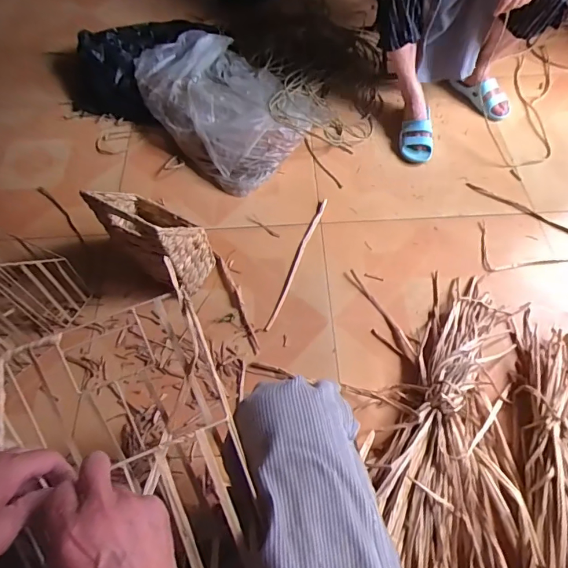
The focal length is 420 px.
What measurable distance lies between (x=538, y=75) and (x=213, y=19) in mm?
1241

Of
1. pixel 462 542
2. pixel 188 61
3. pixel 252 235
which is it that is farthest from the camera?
pixel 188 61

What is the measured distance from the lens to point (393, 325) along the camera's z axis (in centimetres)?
102.6

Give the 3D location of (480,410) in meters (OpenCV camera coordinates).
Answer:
(0.415, 0.267, 0.919)

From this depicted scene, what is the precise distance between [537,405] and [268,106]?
3.385ft

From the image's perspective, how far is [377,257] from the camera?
3.689ft

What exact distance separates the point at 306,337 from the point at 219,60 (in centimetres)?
95.9

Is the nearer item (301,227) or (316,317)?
(316,317)

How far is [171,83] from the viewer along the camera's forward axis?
4.272 feet

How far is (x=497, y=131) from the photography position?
52.27 inches

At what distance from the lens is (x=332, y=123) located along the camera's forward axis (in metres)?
1.346

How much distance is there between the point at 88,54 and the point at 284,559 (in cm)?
152.4

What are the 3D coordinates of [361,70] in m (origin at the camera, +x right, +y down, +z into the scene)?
(0.265, -0.740, 1.467)

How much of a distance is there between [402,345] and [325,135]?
0.695m

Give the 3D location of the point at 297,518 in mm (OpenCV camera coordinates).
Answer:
(12, 222, 408)

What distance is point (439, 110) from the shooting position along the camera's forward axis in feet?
4.461

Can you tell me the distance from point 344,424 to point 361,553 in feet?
0.413

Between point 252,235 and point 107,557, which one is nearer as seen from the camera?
point 107,557

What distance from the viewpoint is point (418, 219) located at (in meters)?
1.195

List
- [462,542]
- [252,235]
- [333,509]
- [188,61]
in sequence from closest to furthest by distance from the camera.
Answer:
1. [333,509]
2. [462,542]
3. [252,235]
4. [188,61]

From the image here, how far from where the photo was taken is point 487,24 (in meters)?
1.234

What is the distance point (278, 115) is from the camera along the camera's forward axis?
1.241m

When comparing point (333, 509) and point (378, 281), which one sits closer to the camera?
point (333, 509)
